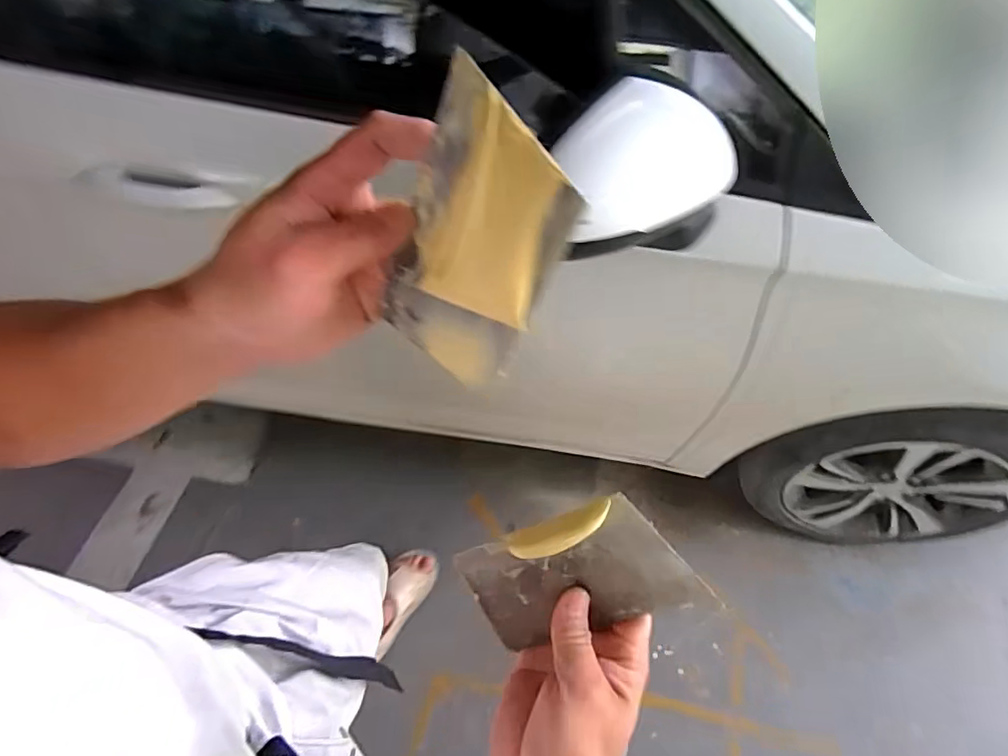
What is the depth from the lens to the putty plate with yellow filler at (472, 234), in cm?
25.0
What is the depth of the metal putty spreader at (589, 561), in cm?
33.3
